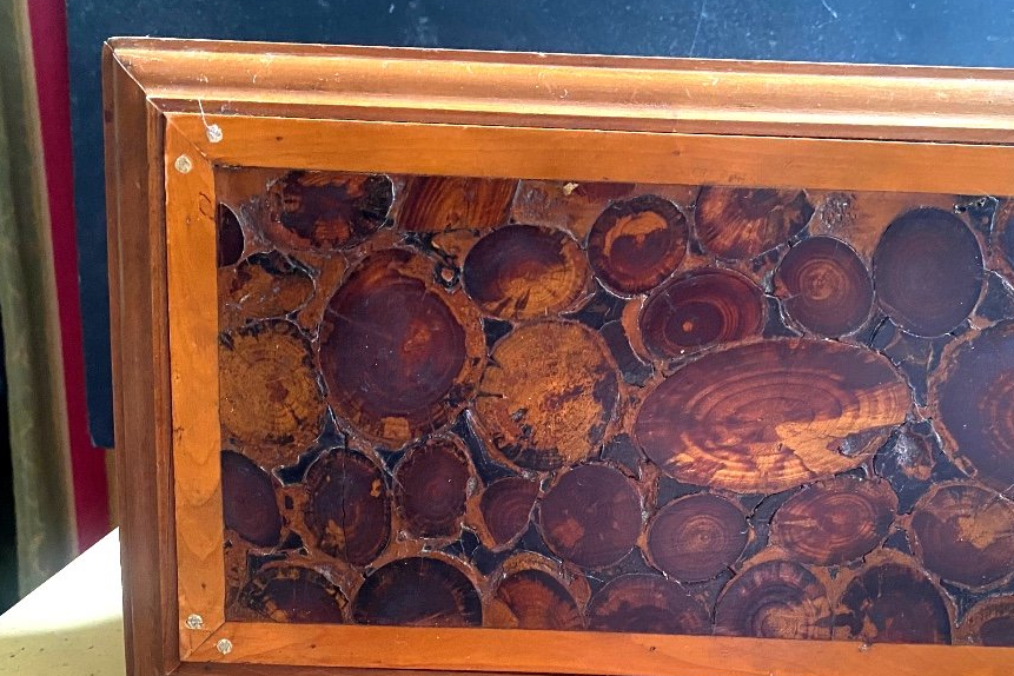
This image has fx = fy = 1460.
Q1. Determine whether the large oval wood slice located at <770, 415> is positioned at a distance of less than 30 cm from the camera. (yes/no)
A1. no

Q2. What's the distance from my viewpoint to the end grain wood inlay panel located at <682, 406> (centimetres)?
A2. 48.2 cm

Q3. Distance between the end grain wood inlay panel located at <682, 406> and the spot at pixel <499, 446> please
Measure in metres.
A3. 0.062 m

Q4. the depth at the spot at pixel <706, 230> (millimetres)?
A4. 469 mm

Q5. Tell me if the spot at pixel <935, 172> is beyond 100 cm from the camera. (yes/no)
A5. no

